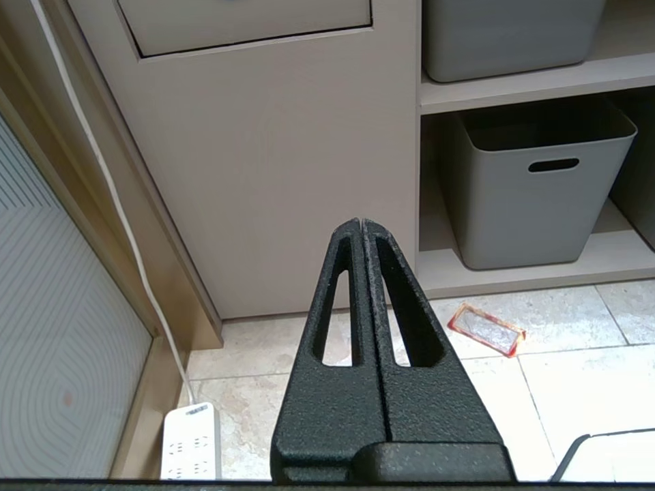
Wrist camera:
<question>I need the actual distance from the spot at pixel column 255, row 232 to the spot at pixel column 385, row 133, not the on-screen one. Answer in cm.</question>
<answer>27.2</answer>
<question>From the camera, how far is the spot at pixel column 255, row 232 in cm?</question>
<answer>74.7</answer>
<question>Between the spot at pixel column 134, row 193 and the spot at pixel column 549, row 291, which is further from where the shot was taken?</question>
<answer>spot at pixel column 549, row 291</answer>
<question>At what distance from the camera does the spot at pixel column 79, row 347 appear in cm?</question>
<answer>59.1</answer>
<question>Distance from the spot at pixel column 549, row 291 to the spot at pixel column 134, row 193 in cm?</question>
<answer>77.8</answer>
